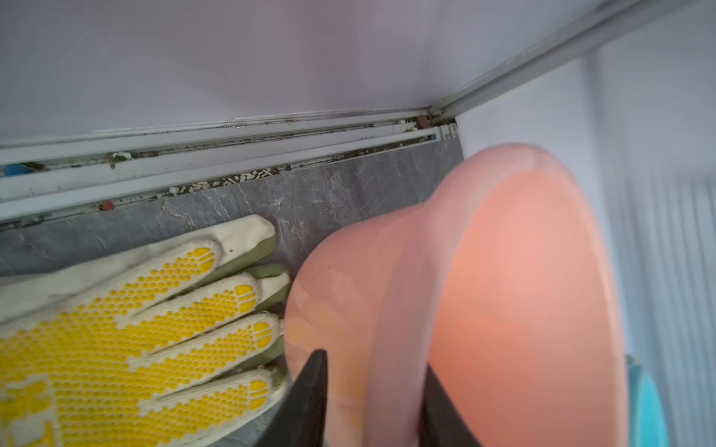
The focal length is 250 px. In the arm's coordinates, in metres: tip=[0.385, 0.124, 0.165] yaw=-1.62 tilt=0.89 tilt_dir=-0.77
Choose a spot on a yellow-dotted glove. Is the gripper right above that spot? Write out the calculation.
Yellow-dotted glove: pixel (113, 359)
Where the gripper would land: (256, 311)
Gap right in the picture ≈ -0.077 m
Gap up in the picture ≈ -0.016 m
Picture right, in the arm's axes = (cos(yaw), sin(yaw)) = (cos(-1.62), sin(-1.62)) = (-0.049, -0.999)
Picture up, in the arm's axes = (-sin(yaw), cos(yaw)) = (0.999, -0.049)
Move = gap right × picture right + gap up × picture up = -0.077 × (-0.049, -0.999) + (-0.016) × (0.999, -0.049) = (-0.012, 0.078) m
Goal = tip + move = (0.385, 0.124) + (-0.012, 0.078) = (0.373, 0.202) m
Length of the move = √((-0.012)² + 0.078²) = 0.079 m
Lined up (within 0.02 m)? 0.079 ≥ 0.02, so no
